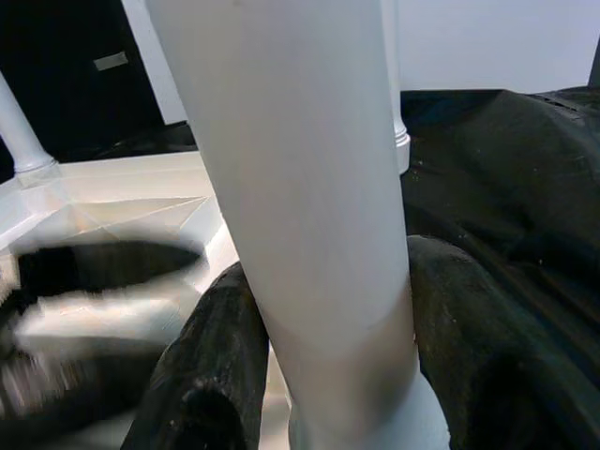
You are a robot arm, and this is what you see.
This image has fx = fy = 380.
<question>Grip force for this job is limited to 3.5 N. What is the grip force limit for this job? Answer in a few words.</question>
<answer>3.5 N</answer>
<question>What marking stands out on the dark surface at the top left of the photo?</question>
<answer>A small grey rectangle</answer>
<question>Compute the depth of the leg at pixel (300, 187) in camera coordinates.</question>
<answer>60 mm.</answer>
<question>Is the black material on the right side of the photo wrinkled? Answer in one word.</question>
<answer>Yes</answer>
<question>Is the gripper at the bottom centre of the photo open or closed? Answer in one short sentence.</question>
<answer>It is closed around the thick white post, with its fingers held apart by it.</answer>
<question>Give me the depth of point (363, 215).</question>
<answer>64 mm.</answer>
